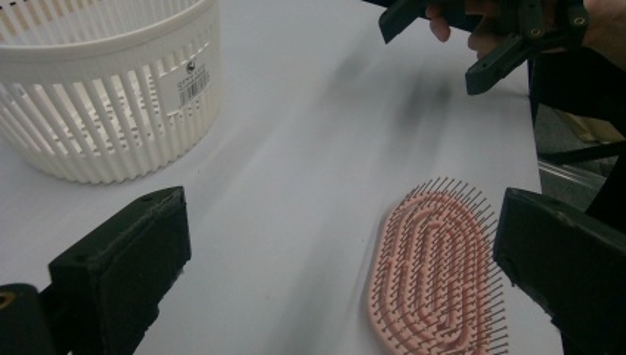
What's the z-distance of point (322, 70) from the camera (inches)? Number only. 13.6
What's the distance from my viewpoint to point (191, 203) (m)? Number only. 0.218
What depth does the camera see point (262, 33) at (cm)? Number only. 37.8
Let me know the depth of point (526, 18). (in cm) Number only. 21.0
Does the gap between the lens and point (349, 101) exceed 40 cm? nope
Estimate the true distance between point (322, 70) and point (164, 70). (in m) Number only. 0.199
